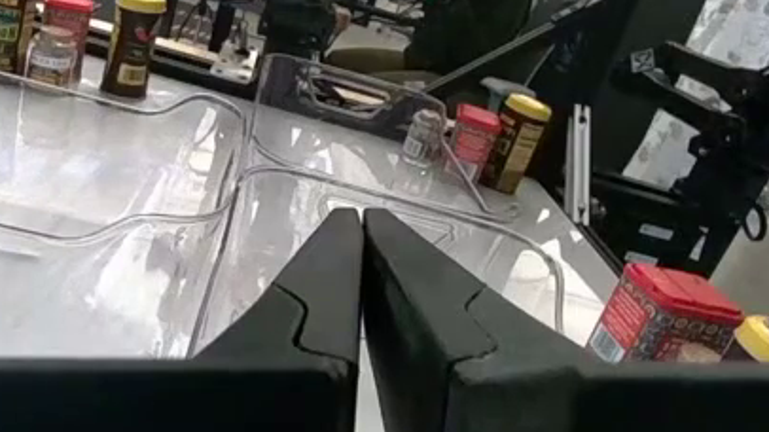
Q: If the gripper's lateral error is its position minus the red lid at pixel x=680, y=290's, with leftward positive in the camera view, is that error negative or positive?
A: positive
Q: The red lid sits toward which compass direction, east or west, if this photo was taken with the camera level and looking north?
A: east
